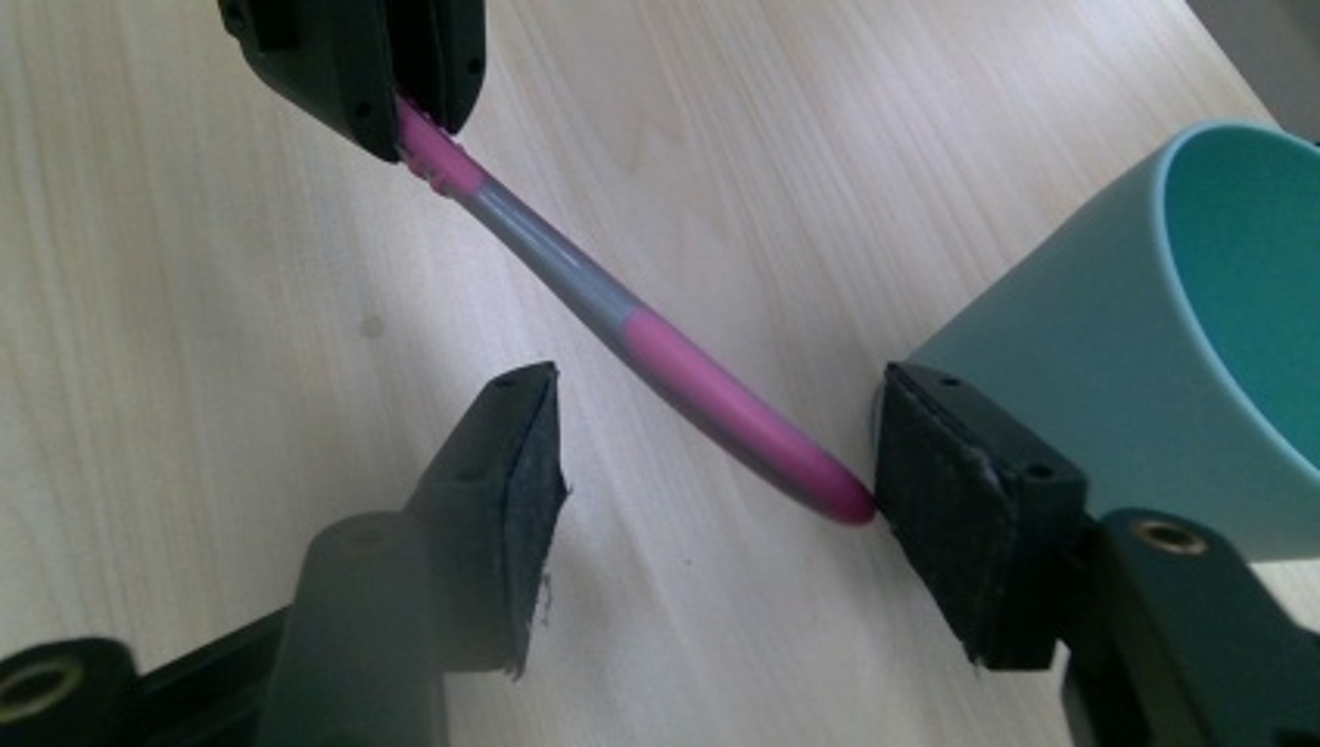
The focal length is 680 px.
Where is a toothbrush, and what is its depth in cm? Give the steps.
Location: (698, 387)
Edges: (400, 136), (860, 521)
Apparent span = √((860 - 400)² + (521 - 136)²) = 600 px
Real span ≈ 9.0 cm
Distance from the camera = focal length · real span / apparent span = 680 · 9.0 / 600 = 10.2 cm
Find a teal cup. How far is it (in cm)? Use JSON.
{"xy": [1137, 340], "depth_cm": 11.8}
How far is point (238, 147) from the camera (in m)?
0.182
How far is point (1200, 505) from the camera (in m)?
0.121
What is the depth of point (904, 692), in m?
0.178
